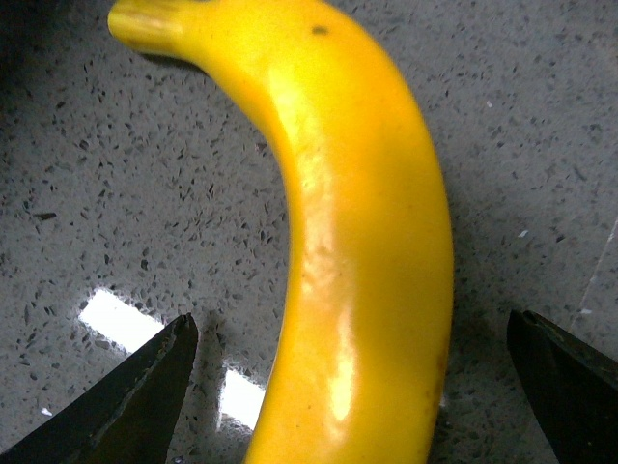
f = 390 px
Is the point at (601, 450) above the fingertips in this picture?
No.
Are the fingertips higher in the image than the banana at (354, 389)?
Yes.
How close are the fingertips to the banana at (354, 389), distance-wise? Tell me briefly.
The gap between the jaw tips and the banana at (354, 389) is about 0.029 m.
